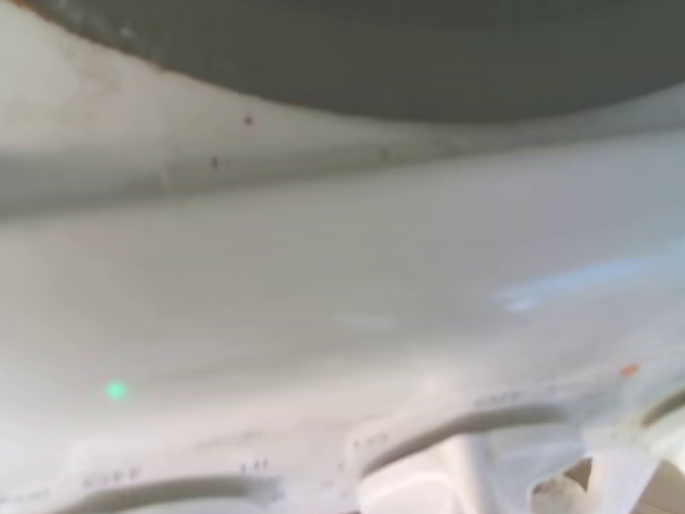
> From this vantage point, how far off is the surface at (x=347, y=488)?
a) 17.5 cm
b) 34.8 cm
a
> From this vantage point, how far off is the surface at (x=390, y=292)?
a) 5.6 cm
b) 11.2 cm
b
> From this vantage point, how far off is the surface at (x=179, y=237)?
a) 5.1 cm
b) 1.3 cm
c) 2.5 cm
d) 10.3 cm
d
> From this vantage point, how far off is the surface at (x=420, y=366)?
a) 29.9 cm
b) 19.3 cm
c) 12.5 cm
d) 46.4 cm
c
